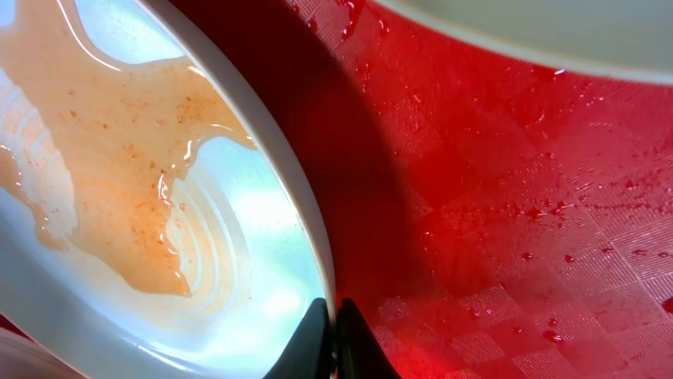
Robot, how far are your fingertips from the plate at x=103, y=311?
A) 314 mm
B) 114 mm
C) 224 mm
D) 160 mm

B

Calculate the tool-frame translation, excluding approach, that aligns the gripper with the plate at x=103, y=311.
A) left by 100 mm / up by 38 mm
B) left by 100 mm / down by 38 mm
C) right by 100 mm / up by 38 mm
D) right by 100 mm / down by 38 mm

B

